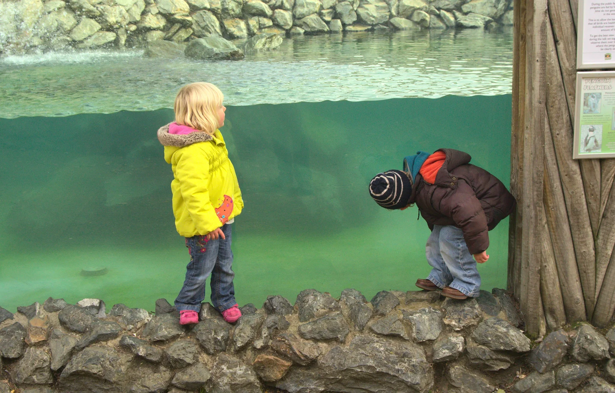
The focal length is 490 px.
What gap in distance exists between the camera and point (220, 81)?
601 centimetres

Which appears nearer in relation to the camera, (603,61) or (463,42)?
(603,61)

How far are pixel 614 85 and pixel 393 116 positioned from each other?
18.9 ft

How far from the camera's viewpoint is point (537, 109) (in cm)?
242

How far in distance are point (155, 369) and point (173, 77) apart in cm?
421

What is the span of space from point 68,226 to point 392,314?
3652 mm

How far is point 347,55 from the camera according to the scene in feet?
21.9

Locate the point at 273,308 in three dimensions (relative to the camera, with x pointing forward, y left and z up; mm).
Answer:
(2965, 209, -682)

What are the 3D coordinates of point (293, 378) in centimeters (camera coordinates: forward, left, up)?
(267, 8, -99)

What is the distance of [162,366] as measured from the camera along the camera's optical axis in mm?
2660

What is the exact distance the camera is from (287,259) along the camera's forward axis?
4770 millimetres

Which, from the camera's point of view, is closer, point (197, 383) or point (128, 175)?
point (197, 383)

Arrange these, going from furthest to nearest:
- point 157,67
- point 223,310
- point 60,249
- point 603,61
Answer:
point 157,67, point 60,249, point 223,310, point 603,61

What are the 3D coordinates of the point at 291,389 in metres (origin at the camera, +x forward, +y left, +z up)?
(2.66, 0.08, -1.05)

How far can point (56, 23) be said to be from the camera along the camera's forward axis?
6711mm

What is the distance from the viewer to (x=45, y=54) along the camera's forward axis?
680 cm

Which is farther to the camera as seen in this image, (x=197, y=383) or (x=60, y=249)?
(x=60, y=249)

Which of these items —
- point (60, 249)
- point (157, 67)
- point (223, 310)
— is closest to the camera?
point (223, 310)

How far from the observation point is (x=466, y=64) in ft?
22.0

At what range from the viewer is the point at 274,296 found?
303cm

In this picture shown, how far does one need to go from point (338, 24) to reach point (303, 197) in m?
2.75

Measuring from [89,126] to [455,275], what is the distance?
4.74m

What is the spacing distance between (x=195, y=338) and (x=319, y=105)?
443 cm
